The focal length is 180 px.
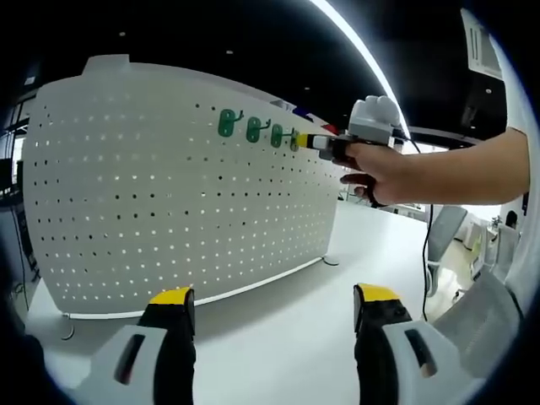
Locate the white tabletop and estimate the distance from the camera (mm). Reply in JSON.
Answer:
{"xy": [337, 279], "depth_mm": 420}

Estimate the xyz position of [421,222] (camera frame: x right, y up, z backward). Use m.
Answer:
(1.491, -0.161, -1.313)

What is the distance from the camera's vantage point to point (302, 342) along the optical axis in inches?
8.75

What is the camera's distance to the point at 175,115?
0.192m

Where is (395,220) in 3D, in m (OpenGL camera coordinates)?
(1.030, -0.121, -1.232)

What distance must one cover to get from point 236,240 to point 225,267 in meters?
0.057

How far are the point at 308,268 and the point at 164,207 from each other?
396 mm

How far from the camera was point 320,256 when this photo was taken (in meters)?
0.528

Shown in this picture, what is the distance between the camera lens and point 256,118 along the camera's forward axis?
275 millimetres

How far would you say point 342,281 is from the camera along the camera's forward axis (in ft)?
1.349

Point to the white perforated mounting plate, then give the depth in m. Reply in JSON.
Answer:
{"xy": [152, 186], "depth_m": 0.197}

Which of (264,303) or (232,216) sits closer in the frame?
(232,216)

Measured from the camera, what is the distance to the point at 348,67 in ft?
6.927

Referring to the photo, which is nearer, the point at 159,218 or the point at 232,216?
the point at 159,218

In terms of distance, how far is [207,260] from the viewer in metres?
0.277

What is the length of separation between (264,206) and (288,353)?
26.1cm

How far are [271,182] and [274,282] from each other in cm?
23.3

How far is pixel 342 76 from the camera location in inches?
93.38

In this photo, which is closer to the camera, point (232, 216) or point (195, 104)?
point (195, 104)
